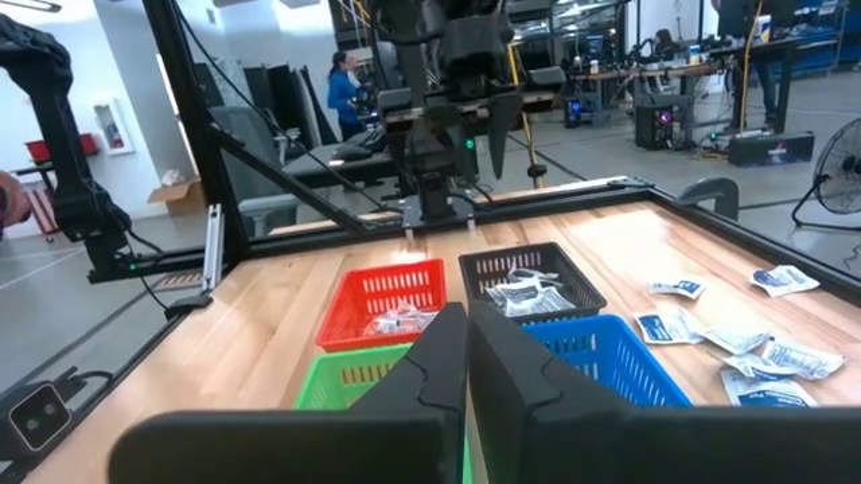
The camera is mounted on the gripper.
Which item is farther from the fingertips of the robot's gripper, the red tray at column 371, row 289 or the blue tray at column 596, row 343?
The red tray.
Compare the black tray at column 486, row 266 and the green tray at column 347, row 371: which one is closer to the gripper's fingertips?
The green tray.
